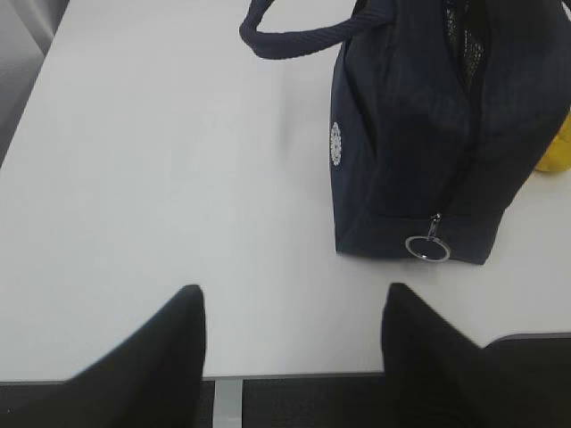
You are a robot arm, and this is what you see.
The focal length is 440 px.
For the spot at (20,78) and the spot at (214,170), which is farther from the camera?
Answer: The spot at (20,78).
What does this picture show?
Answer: A dark navy fabric bag with a handle and a zipper sits on a white tabletop, with part of something yellow behind it and two dark gripper fingers in the foreground.
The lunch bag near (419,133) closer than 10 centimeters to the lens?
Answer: No.
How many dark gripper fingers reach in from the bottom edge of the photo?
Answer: Two
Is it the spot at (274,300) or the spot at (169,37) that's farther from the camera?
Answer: The spot at (169,37).
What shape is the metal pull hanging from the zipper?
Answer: A round ring
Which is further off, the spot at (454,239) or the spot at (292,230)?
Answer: The spot at (292,230).
